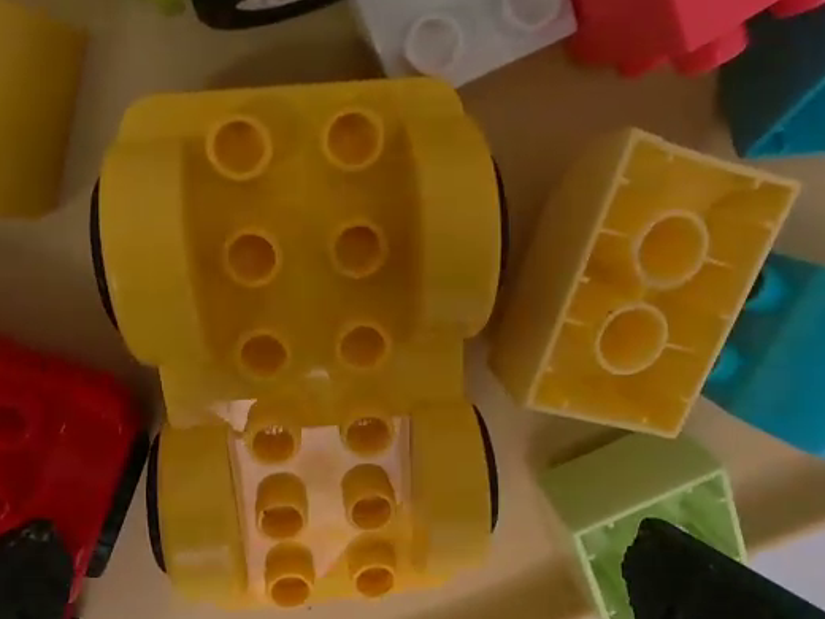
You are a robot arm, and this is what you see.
If you read the image row by row starting at the bottom edge, which of the grey brick @ (470, 7) or the blue brick @ (789, 356) comes up first?
=> The blue brick.
Scanning upward from the bottom edge of the image, which of the blue brick @ (789, 356) or the grey brick @ (470, 7) do you hit last?
=> The grey brick.
When the blue brick @ (789, 356) is pulled away from the grey brick @ (470, 7), which side of the blue brick @ (789, 356) goes last, right or left?
=> Left.
Does the upturned yellow brick @ (644, 280) lie within pixel columns width / 2 to width?
=> Yes.
Measuring horizontal pixel position from the image's left edge, is the grey brick @ (470, 7) farther from that edge than the blue brick @ (789, 356)?
=> No.
Panning which way, left or right, would be sensible if you want the red brick @ (690, 0) centred in the shot?
=> Right.
